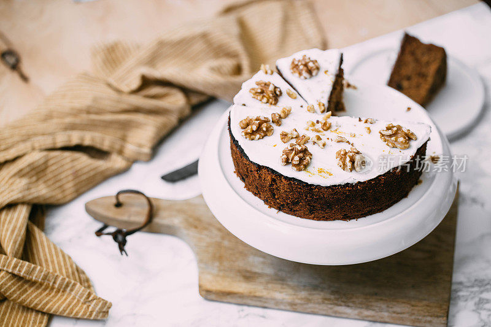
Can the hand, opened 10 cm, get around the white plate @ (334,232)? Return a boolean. false
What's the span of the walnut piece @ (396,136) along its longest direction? Maybe 3.7 cm.
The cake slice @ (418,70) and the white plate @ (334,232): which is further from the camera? Probably the cake slice.
